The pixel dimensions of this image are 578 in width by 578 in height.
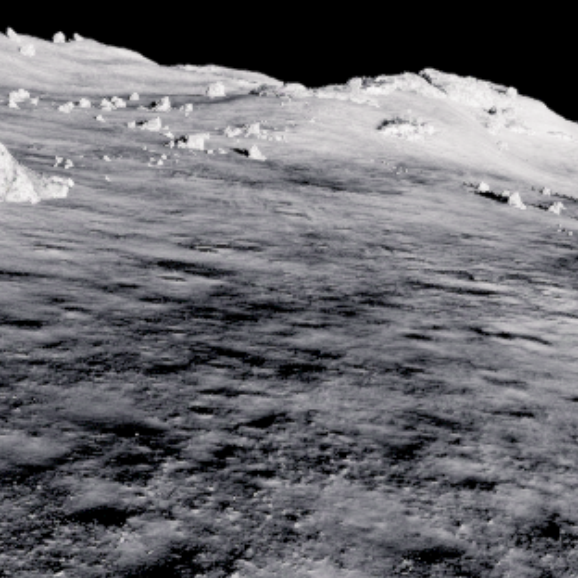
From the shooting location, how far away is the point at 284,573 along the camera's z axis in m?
6.21

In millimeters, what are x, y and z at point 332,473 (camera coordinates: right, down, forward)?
(559, 2611, 8528)

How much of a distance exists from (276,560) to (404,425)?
16.4 ft

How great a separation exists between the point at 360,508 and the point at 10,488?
14.4 feet

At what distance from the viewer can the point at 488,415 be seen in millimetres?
12387

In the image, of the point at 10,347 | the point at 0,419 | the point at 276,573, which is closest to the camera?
the point at 276,573

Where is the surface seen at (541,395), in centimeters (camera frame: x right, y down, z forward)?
(543, 240, 1440)

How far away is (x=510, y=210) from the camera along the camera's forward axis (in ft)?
185

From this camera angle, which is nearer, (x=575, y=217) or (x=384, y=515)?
(x=384, y=515)

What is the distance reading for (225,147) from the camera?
199 feet

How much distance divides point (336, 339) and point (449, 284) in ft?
33.0

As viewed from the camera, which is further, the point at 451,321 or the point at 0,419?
the point at 451,321

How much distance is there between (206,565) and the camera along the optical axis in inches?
235

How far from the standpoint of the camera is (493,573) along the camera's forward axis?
7390mm

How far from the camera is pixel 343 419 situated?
34.1 feet

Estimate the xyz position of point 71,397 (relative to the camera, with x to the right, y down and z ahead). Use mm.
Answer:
(-3323, 1657, 8536)

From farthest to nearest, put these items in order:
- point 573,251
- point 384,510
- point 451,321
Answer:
point 573,251 > point 451,321 > point 384,510

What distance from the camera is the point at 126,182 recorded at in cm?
3157

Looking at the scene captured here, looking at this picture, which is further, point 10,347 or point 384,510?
point 10,347

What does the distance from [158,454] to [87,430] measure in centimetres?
105

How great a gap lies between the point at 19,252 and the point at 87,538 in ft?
37.2

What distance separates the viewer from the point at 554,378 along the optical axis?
1583cm

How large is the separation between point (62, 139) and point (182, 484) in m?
39.9
